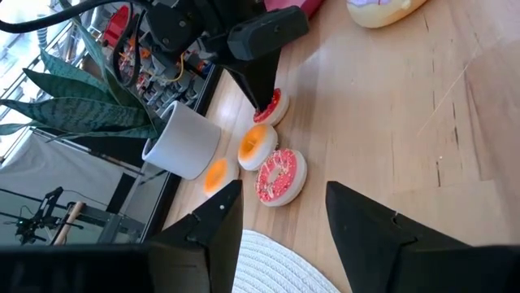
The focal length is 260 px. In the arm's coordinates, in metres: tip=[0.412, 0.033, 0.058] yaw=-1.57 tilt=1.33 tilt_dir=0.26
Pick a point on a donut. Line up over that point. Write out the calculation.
Donut: pixel (282, 172)
Spot straight below the gripper: (369, 249)
Gap right in the image ≈ -0.038 m
Gap up in the image ≈ 0.071 m
Image right, in the arm's axes = (cos(yaw), sin(yaw)) = (cos(-1.57), sin(-1.57)) = (0.001, -1.000)
Image up, in the arm's axes = (-sin(yaw), cos(yaw)) = (1.000, 0.001)
Move = gap right × image right + gap up × image up = -0.038 × (0.001, -1.000) + 0.071 × (1.000, 0.001) = (0.071, 0.038) m
Target = tip + move = (0.412, 0.033) + (0.071, 0.038) = (0.483, 0.071) m
Length of the move = √(0.071² + 0.038²) = 0.081 m
Lined up before moving (within 0.02 m)? 0.081 ≥ 0.02, so no
